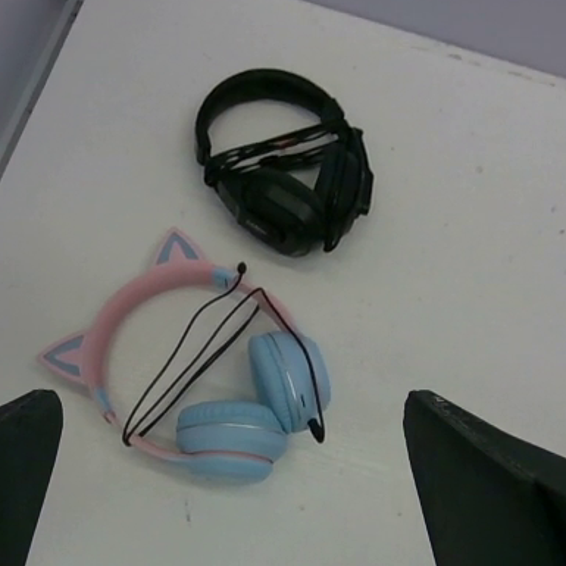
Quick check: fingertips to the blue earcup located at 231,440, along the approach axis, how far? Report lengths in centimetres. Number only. 13.0
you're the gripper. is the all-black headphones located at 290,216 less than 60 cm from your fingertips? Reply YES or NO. YES.
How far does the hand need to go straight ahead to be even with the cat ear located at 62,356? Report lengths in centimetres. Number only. 21.3
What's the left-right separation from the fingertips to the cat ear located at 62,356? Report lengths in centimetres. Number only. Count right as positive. -15.6
